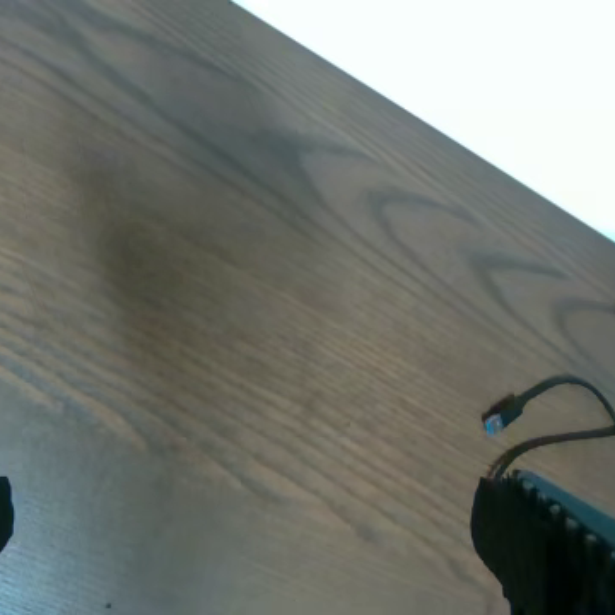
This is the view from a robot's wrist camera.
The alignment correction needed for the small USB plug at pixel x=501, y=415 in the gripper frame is 0.21 metres to the right and 0.21 metres down.
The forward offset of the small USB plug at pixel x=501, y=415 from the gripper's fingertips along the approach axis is 0.30 metres.
